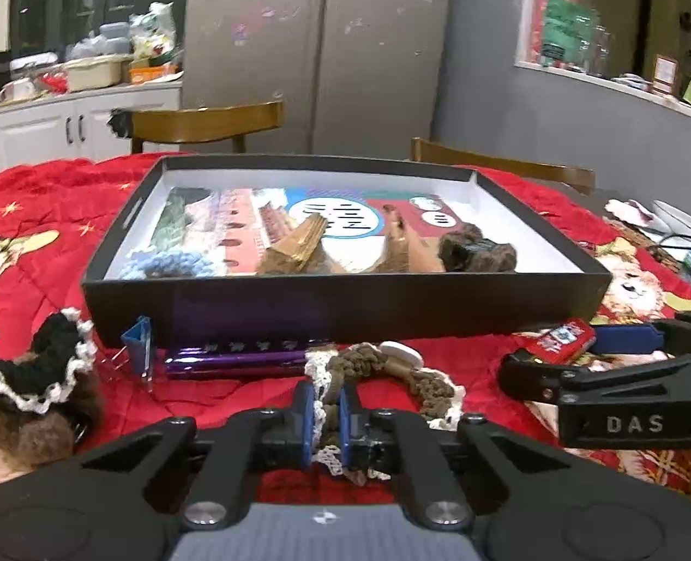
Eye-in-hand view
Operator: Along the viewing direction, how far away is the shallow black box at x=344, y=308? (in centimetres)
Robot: Approximately 19.9 centimetres.
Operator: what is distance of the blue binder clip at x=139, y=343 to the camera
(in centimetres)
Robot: About 16.7 centimetres.
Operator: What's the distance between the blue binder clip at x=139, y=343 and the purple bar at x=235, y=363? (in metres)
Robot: I'd say 0.046 metres.
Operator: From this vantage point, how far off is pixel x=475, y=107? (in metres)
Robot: It's about 1.329 metres away.
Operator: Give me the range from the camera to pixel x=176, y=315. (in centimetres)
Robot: It's about 17.9 centimetres away.
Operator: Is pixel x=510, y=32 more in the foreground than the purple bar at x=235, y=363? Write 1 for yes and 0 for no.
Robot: 0
